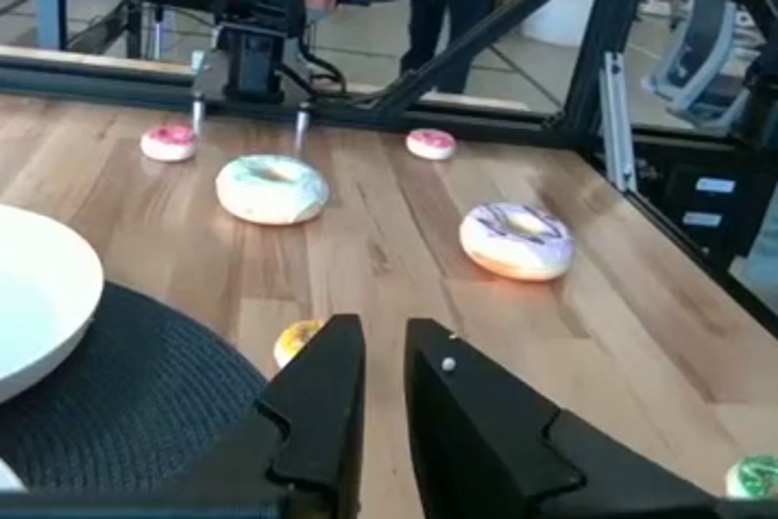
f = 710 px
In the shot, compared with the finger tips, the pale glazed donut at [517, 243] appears higher.
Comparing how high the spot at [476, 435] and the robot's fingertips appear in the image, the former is lower.
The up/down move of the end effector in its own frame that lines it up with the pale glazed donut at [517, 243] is 4.7 inches down.
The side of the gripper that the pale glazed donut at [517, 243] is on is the right.
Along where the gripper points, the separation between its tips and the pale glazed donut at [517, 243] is 14.4 inches.
